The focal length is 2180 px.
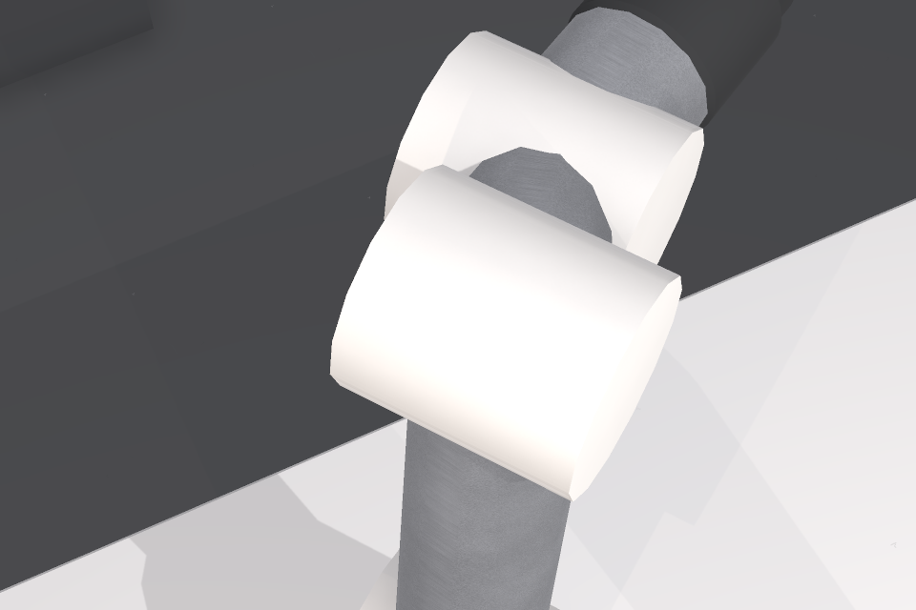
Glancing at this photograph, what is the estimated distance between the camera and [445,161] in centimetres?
85.6

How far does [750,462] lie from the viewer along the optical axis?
126.9cm

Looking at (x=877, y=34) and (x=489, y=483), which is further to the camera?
(x=877, y=34)

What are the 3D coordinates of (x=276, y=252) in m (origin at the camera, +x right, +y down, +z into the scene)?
(-0.175, -0.051, 2.099)

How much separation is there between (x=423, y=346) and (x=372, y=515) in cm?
49.6

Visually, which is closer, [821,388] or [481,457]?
[481,457]

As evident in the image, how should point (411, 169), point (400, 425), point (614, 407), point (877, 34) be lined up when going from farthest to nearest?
1. point (877, 34)
2. point (400, 425)
3. point (411, 169)
4. point (614, 407)

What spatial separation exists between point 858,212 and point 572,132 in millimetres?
1302

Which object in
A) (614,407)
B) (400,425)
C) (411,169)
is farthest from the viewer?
(400,425)

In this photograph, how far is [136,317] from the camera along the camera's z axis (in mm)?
2070

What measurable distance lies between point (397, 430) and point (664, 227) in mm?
414

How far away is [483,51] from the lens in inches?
34.39

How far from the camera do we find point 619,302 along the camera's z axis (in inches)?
30.19

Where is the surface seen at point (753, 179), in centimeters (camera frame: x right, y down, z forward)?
(28.8, -12.2, 212.5)

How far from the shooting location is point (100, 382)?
2.041m

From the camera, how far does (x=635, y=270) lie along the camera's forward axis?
2.565 feet

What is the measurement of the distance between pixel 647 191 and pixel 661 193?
20 millimetres

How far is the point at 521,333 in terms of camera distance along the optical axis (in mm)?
765

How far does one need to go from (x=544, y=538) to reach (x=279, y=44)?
53.94 inches

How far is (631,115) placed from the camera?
0.860 meters

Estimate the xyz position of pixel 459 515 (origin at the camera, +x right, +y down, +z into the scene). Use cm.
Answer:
(0.1, 8.4, 86.6)

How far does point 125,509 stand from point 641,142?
4.012 feet

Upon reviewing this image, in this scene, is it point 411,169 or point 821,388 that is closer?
point 411,169
